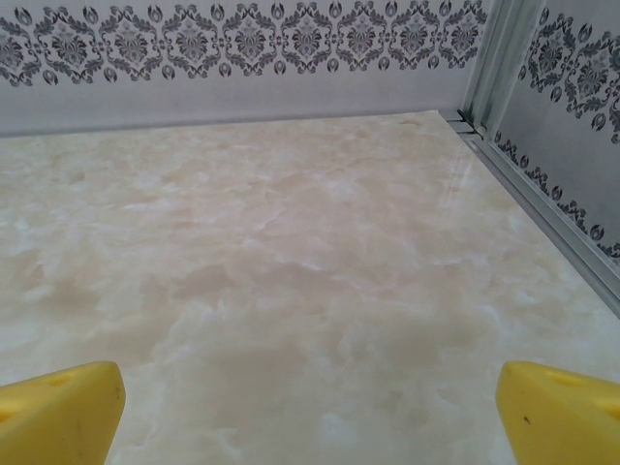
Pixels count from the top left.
Q: What is the distance between the camera and the spot at (309, 57), in cm? Leave out the unit.
A: 40.6
Q: How far is the spot at (399, 59) away from the spot at (300, 440), in cm? Leave out the unit.
A: 39.8
Q: Out of the spot at (589, 235) and the spot at (300, 440), which is closer in?
A: spot at (300, 440)
Q: What's the distance between the spot at (309, 57) and the spot at (124, 150), in cm? Leave out the unit.
A: 21.2
